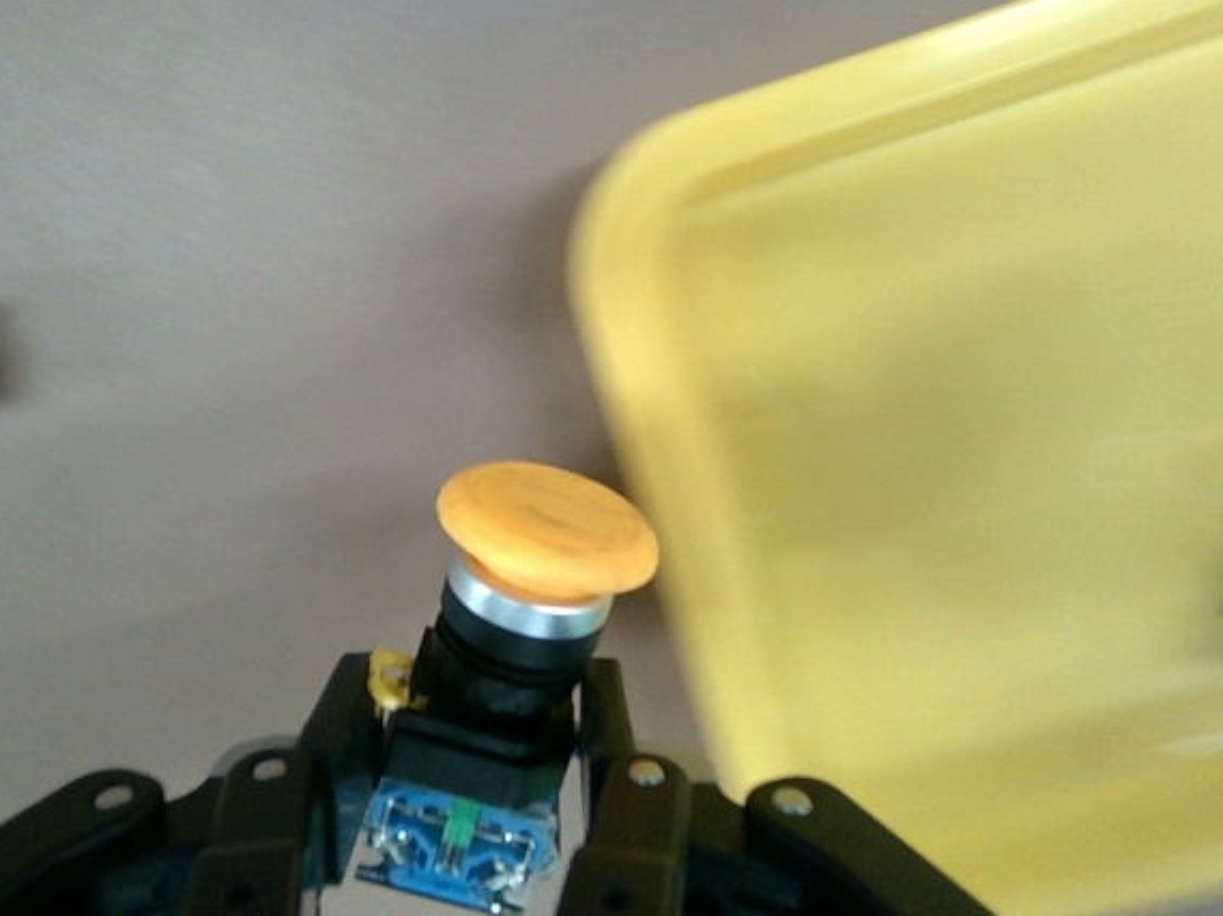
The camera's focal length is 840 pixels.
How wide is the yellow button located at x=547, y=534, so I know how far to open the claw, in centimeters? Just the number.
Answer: 3.6
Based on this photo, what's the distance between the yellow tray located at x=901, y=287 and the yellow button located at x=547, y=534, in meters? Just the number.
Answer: 0.146
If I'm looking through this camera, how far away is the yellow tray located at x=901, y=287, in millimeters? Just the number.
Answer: 227
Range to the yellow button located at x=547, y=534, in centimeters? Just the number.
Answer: 13.2
